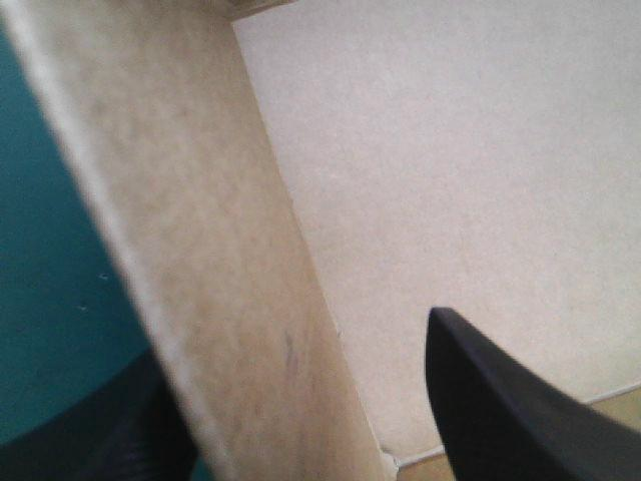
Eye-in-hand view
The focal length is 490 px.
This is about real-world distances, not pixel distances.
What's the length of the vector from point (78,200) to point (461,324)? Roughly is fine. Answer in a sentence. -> The distance is about 116 mm.
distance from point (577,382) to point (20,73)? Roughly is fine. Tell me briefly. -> About 220 mm, straight-line.
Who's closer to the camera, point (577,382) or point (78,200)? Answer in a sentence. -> I'd say point (78,200).
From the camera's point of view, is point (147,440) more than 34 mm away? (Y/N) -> Y.
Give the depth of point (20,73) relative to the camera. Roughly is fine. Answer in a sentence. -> Its depth is about 139 mm.
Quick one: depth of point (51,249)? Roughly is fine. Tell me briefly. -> Looks like 156 mm.
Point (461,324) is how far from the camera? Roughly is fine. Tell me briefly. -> Roughly 106 mm from the viewpoint.
